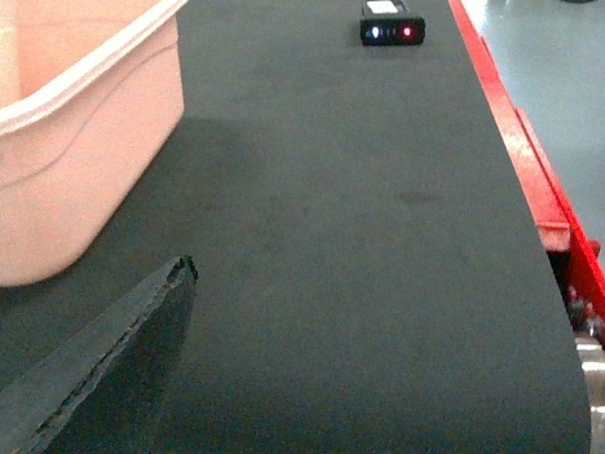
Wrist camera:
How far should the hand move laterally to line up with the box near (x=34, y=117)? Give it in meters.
Roughly 0.190 meters to the left for the box near (x=34, y=117).
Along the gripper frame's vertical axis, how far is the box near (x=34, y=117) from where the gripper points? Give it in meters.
The up/down offset of the box near (x=34, y=117) from the tool axis, in the gripper's own frame, is 0.055 meters down.
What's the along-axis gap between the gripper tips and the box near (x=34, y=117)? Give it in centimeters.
Roughly 17.8 centimeters.
